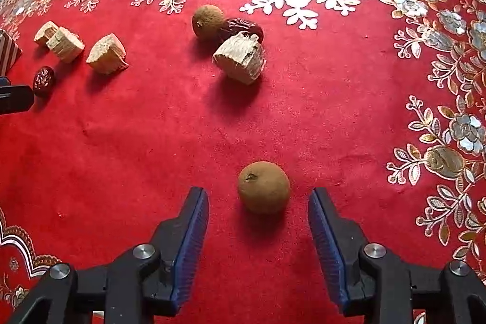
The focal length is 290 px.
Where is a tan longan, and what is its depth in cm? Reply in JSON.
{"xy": [264, 187], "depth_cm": 12.5}
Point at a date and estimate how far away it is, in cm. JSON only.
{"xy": [247, 29], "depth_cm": 17.6}
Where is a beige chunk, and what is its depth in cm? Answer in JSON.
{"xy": [240, 58], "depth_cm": 15.6}
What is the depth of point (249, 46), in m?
0.160
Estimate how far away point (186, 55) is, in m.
0.194
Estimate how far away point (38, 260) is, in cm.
13.6
